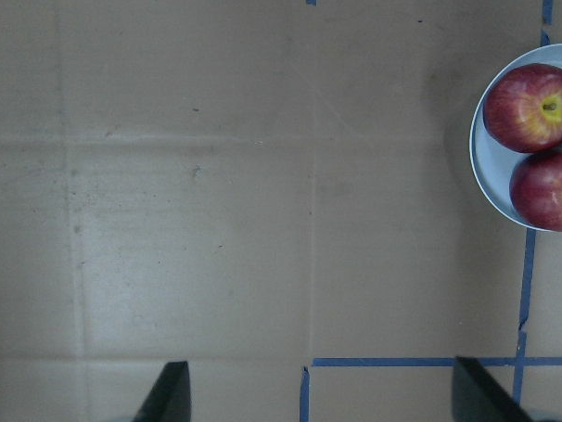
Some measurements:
1. What distance is there between pixel <267, 394> and pixel <220, 272> in millimetres? Number only.
149
2. What depth would a depth sensor at the camera report for pixel <484, 248> in millimetres? Number only.
455
3. Estimate the true distance between pixel <484, 248> and pixel <245, 227>. Give it in millimetres. Number only.
257
4. What's the depth of pixel <528, 333> in this frame in millimetres? Number only.
468
5. Camera-to-pixel <220, 272> range in millimetres? Number only.
459
6. the depth at pixel <335, 217> in millimetres? Number only.
451
